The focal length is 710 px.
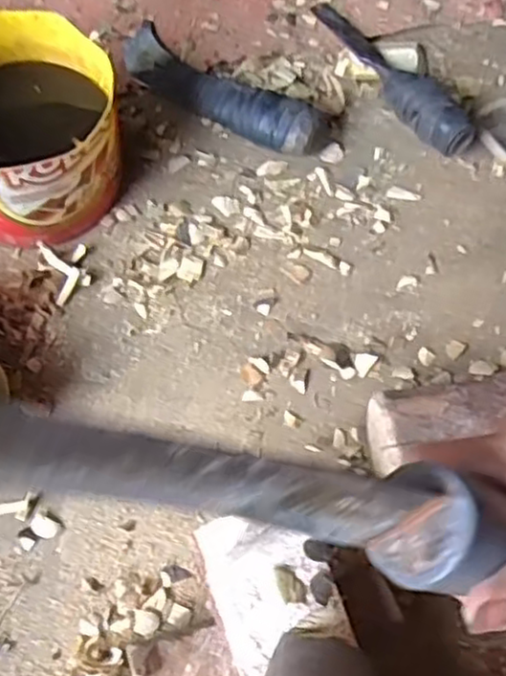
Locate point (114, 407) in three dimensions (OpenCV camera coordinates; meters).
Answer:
(-0.100, 0.050, 0.507)

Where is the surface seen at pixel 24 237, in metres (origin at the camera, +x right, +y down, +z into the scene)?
(-0.177, -0.077, 0.547)

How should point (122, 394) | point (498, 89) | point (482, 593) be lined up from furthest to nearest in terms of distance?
point (498, 89) → point (122, 394) → point (482, 593)

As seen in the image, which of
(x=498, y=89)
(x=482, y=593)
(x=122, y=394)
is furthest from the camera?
(x=498, y=89)

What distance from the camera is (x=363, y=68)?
625 mm

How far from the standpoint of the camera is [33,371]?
20.38 inches

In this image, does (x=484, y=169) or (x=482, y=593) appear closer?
(x=482, y=593)

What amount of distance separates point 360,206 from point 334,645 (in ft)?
1.152

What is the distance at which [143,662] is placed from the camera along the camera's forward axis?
40.1cm

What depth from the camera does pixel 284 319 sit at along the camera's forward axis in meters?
0.544

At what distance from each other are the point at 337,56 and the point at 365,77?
0.115 ft

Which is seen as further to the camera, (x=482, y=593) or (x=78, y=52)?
(x=78, y=52)

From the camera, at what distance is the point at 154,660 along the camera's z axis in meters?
0.404

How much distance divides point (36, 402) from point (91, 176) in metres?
0.171

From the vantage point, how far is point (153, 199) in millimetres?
584

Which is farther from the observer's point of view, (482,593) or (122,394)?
(122,394)

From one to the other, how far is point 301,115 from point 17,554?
15.37 inches

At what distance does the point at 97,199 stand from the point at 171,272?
8.1 cm

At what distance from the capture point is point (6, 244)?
561 millimetres

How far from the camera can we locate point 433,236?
0.574 metres

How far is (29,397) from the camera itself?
507 mm

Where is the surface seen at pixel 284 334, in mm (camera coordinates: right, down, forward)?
(23, -2, 539)

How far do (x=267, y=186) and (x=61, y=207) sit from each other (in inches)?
6.61
